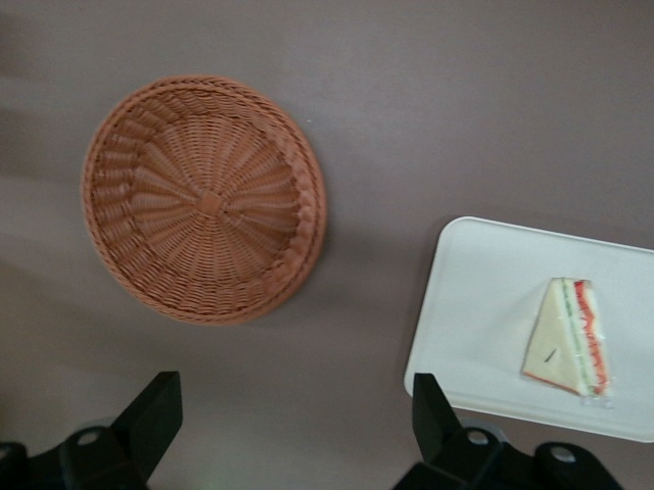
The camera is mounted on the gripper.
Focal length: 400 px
Q1. What's the camera depth reading for the tray at [480, 296]?
1: 73 cm
2: 52 cm
A1. 2

Q2. What's the camera depth reading for the basket at [204, 199]?
1: 104 cm
2: 50 cm
3: 24 cm
A2. 2

Q3. What's the camera depth reading for the sandwich at [570, 335]?
1: 52 cm
2: 163 cm
3: 76 cm
4: 111 cm
A3. 1

Q4. What's the camera depth reading for pixel [45, 475]?
1: 10 cm
2: 19 cm
A4. 1

Q5. What's the camera depth reading for pixel [235, 141]?
1: 79 cm
2: 48 cm
A5. 2

